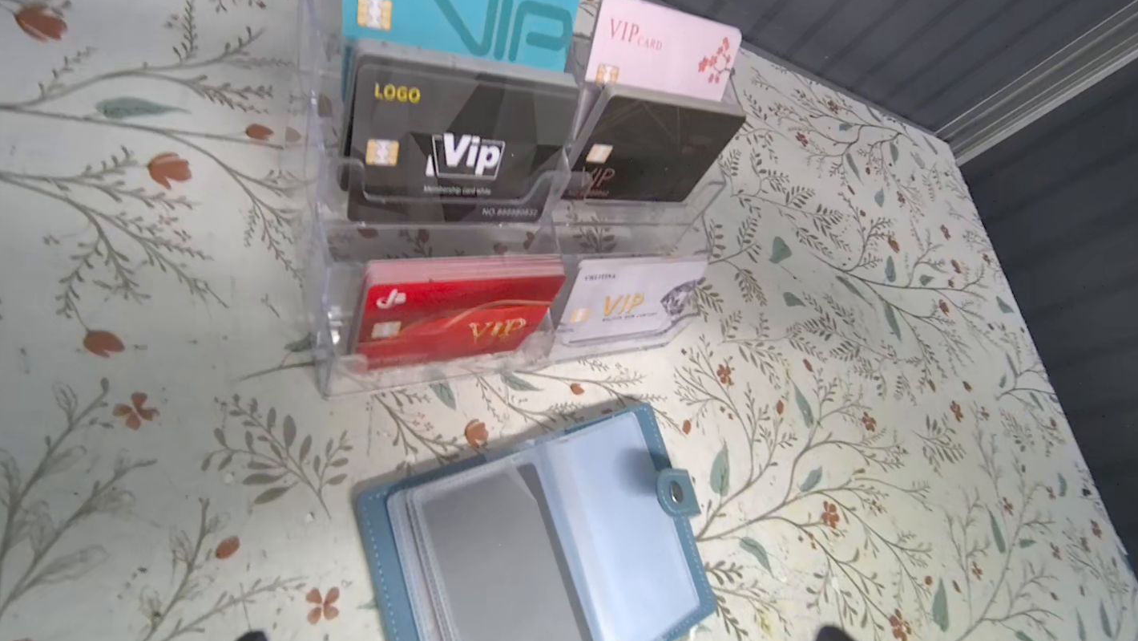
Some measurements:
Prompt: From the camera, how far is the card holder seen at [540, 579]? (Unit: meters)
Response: 0.226 meters.

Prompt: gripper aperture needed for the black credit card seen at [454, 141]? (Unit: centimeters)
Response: 5.8 centimeters.

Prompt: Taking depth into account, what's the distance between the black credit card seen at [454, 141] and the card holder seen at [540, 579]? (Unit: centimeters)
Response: 16.7 centimeters.

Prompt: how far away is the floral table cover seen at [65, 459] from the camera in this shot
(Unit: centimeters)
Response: 17.9 centimeters.

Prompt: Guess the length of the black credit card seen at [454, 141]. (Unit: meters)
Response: 0.085 meters.

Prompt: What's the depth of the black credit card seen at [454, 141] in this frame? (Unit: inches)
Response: 7.9 inches.

